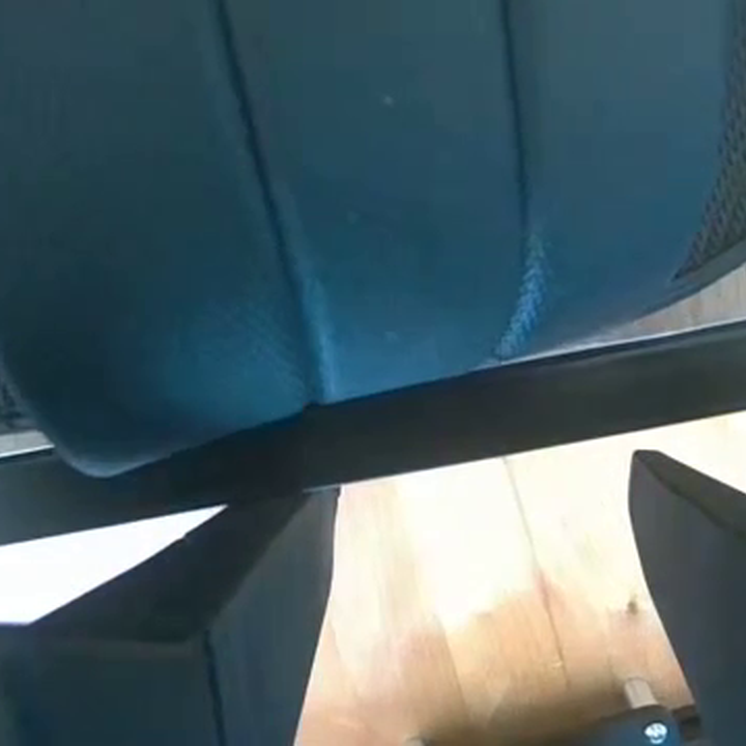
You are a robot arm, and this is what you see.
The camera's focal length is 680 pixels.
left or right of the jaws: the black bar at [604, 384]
Right
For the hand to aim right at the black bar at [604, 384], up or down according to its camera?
Up
